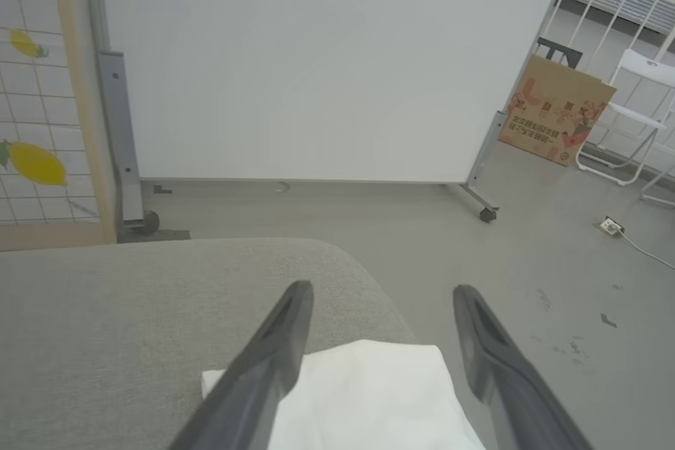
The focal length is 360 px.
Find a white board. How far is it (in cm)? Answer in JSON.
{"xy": [311, 87], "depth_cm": 92.8}
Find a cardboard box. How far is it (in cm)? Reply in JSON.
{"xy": [556, 109], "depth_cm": 204.5}
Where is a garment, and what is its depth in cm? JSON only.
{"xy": [369, 427], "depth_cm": 24.7}
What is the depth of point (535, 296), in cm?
110.3
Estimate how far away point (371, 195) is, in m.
1.325
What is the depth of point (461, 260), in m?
1.149
